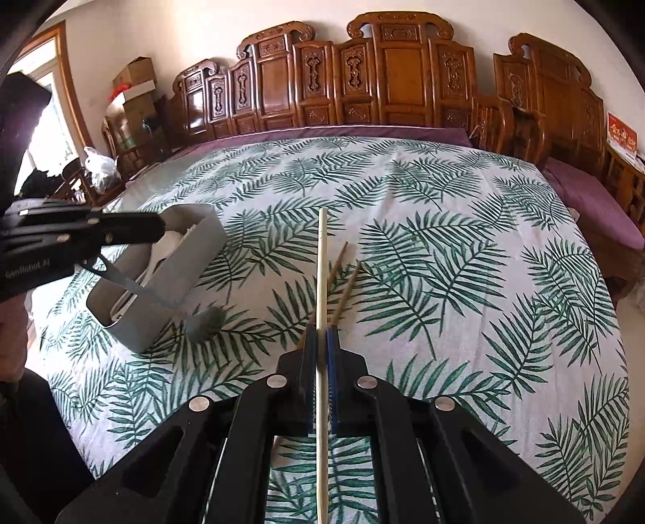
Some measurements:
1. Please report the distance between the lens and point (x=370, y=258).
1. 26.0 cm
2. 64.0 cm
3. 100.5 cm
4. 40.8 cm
1. 26.0 cm
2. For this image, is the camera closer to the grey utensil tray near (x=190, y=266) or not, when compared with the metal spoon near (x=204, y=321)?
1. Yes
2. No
2. No
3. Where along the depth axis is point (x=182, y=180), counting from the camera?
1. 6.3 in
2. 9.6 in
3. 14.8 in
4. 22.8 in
4. 22.8 in
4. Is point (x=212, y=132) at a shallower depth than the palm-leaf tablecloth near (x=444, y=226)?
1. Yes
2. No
2. No
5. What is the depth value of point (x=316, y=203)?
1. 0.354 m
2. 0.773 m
1. 0.354 m
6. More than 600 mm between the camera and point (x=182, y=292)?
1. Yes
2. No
2. No
